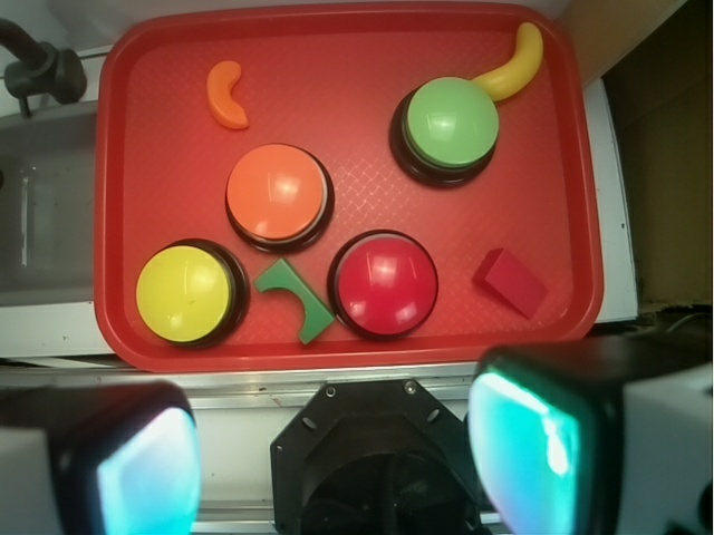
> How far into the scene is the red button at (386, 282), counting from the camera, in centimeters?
27.0 centimeters
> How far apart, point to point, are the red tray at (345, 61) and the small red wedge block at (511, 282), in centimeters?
23.4 centimeters
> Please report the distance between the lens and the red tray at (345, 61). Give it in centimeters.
31.3 centimeters
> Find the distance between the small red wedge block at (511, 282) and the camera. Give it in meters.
0.293 meters
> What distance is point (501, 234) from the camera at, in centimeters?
30.5 centimeters
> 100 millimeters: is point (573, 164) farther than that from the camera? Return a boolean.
True
